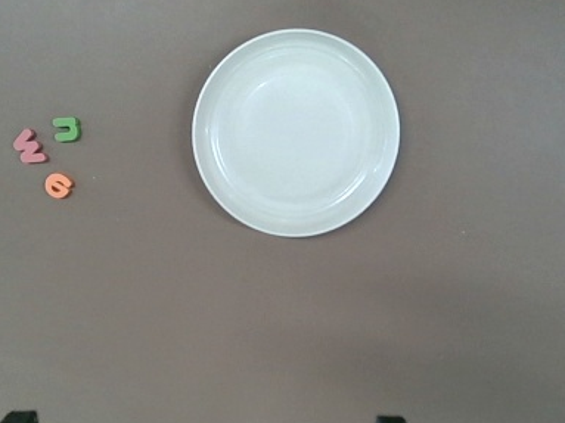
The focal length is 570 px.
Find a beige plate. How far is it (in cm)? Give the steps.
Position in the image: (295, 133)
Edges: (296, 28), (296, 238)
Span in pixels = 238 - 28 = 210 px
Actual span ≈ 20.2 cm
Distance from the camera = focal length * actual span / span in pixels = 570 * 20.2 / 210 = 54.8 cm
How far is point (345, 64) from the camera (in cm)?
54.0
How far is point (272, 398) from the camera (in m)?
0.633
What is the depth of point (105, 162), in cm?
58.7
